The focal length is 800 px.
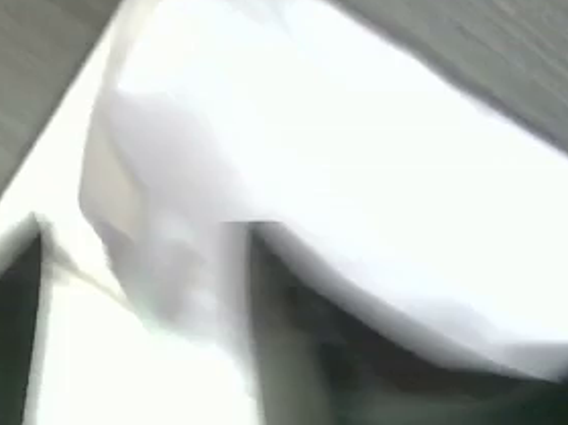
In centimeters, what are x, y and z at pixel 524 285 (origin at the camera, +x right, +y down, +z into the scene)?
(8.3, 2.5, 29.7)

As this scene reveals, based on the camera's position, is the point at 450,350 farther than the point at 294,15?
Yes

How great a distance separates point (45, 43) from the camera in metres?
0.224

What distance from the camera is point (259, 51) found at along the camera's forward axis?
0.788 ft

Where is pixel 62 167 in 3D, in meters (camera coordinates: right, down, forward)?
(-0.068, -0.014, 0.240)

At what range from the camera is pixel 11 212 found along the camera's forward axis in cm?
24.2

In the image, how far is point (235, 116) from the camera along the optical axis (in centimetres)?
24.6

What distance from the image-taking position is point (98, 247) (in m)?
0.252

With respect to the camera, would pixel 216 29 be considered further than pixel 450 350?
No

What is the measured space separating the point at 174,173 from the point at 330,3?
2.79 inches

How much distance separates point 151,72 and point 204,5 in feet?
0.083

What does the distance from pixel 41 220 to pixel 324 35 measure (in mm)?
105

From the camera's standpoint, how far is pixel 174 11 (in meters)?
0.229

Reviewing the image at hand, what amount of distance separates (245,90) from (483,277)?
11.0 cm

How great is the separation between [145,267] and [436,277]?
0.100 m

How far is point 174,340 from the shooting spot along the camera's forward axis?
272mm

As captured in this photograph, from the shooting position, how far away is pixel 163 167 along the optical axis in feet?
0.812

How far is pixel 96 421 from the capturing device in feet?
0.913

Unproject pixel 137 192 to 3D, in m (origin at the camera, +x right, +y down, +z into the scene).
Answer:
(-0.046, -0.006, 0.248)

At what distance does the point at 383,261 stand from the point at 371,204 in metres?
0.022
